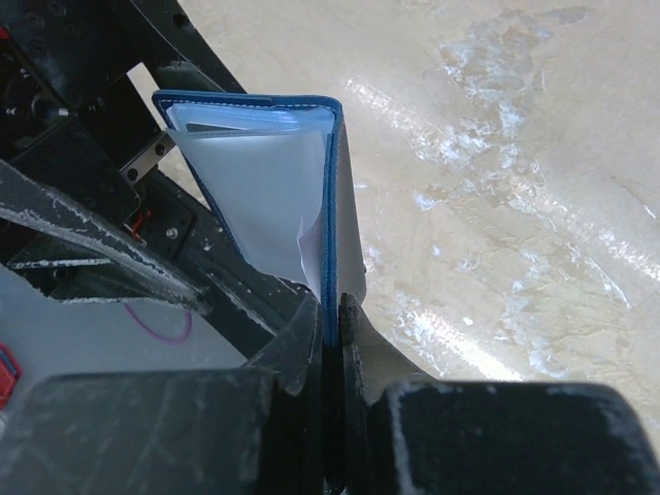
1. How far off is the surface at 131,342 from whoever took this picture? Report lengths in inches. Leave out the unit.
21.1
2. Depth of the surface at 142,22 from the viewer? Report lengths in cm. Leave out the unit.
15.9
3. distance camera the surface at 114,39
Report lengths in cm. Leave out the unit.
17.1
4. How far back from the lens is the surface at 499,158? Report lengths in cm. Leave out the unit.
35.2
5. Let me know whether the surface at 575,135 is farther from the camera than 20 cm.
yep
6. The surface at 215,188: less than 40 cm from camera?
yep
